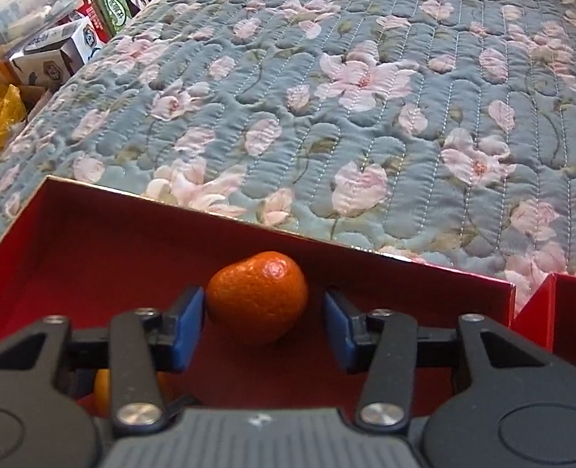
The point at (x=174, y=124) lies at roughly 0.265 m from the camera.
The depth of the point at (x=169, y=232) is 0.194 m.
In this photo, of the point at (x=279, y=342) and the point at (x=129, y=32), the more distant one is the point at (x=129, y=32).
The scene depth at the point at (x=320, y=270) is 0.174 m.
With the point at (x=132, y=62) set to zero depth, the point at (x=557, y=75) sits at -0.079 m.
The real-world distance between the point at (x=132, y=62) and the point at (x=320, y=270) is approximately 0.262 m.
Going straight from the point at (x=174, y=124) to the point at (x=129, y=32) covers 0.165 m.
